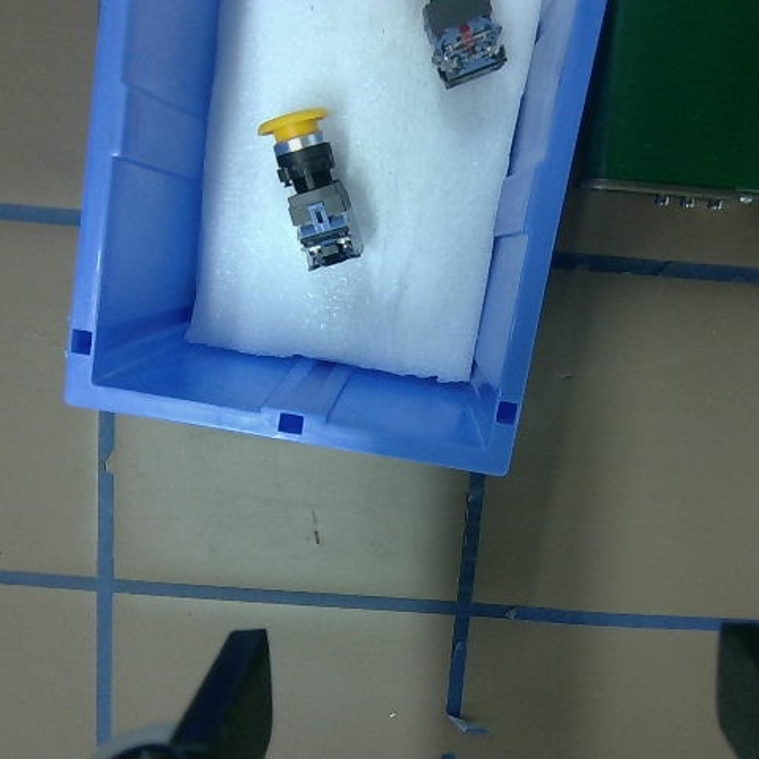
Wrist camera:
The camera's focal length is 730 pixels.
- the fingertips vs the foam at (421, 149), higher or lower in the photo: lower
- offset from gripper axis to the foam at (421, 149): 1 in to the left and 6 in up
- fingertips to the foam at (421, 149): 12 in
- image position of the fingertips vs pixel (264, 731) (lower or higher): higher
